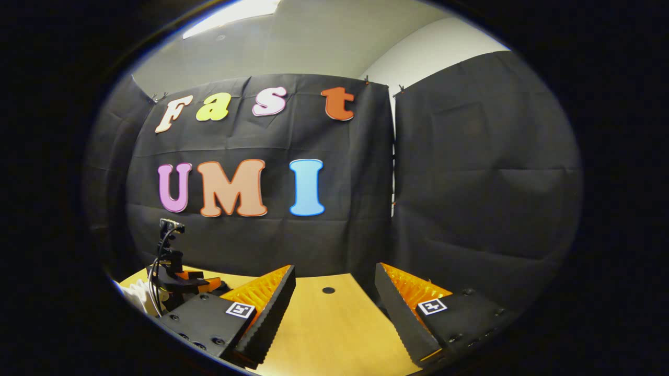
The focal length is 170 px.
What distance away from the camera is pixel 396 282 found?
0.102 metres

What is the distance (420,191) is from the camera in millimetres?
795

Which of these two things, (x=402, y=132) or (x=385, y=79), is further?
(x=385, y=79)

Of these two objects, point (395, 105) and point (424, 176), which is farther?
point (395, 105)

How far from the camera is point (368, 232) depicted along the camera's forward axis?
898 millimetres

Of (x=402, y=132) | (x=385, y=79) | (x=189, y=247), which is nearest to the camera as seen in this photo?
(x=189, y=247)

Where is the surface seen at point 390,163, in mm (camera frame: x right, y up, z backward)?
(350, 270, -931)

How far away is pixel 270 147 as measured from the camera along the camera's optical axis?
779 mm

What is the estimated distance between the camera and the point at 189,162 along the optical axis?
65.5 centimetres

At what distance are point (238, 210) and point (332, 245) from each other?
50.4cm

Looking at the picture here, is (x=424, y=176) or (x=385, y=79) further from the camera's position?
(x=385, y=79)

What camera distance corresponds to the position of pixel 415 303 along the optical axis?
0.243 ft

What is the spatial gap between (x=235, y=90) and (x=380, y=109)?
2.980 ft

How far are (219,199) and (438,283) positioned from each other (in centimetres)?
114.8

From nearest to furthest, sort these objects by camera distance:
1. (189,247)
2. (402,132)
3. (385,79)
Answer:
1. (189,247)
2. (402,132)
3. (385,79)

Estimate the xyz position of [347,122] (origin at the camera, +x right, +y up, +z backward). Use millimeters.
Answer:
(97, 519, -865)

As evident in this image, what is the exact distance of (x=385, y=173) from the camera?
0.920 meters

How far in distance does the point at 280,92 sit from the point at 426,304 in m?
1.115

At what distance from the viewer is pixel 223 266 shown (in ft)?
2.290

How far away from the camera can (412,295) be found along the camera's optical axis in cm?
8.3

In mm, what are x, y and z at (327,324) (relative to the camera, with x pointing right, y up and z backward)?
(-8, -425, -411)

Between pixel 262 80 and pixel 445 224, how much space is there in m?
1.368

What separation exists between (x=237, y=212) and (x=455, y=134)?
1111 millimetres
